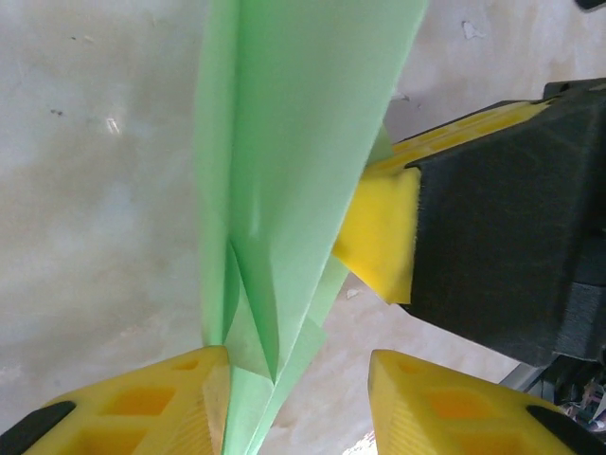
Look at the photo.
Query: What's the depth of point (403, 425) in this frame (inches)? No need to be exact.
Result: Approx. 3 in
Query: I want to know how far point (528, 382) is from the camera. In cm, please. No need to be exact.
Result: Approx. 27 cm
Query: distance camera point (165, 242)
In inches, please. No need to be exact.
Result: Approx. 4 in
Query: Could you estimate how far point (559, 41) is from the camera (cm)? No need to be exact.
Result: Approx. 20 cm
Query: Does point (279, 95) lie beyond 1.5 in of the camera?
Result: Yes
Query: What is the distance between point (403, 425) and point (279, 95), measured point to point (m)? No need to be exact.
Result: Approx. 0.07 m
